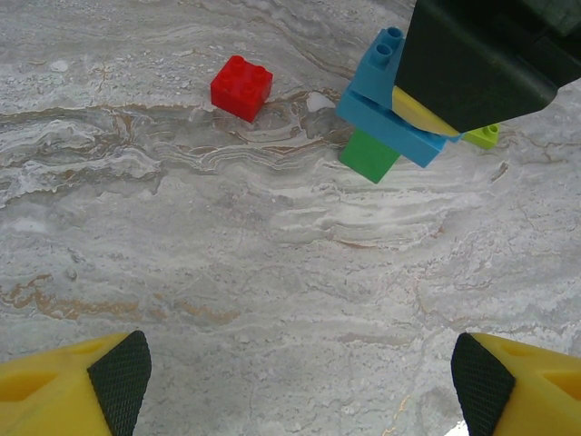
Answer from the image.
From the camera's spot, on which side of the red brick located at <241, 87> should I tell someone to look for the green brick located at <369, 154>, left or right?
right

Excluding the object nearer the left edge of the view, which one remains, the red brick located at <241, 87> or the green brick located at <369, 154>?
the green brick

